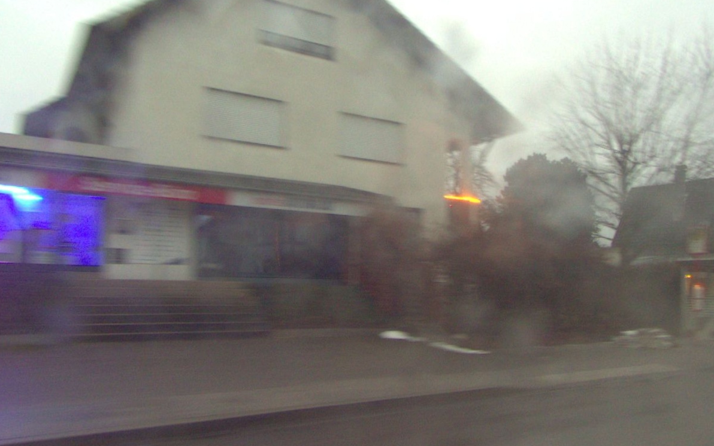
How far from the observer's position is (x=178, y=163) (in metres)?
15.7

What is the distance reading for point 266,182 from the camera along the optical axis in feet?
50.8

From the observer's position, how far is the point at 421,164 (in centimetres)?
2024

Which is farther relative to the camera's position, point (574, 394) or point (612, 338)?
point (612, 338)

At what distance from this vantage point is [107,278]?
44.8ft

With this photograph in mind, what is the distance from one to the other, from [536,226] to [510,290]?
2.00 m

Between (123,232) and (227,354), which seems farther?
(123,232)

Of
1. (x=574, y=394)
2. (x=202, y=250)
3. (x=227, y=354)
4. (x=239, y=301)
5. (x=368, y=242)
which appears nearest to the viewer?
(x=574, y=394)

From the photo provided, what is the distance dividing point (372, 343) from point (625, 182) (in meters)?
13.4

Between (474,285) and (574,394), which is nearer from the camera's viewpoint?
(574,394)

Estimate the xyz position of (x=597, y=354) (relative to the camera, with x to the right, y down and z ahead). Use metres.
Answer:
(5.24, 2.76, 12.96)

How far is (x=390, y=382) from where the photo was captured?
28.9 ft

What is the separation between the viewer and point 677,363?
12501 mm

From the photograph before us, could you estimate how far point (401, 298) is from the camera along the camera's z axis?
16.3 metres

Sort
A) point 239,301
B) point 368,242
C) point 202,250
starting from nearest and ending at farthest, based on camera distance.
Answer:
point 239,301 < point 202,250 < point 368,242

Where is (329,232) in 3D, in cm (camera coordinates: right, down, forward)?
(-90, 30, 1894)

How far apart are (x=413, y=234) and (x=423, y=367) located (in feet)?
18.1

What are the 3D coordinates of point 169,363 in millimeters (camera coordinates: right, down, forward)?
(-3248, 2329, 9930)

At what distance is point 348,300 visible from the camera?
52.2 ft

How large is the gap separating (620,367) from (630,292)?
416 inches

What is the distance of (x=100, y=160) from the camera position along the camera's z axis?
14454mm

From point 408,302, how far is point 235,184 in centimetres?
554

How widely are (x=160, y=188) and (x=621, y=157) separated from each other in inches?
694
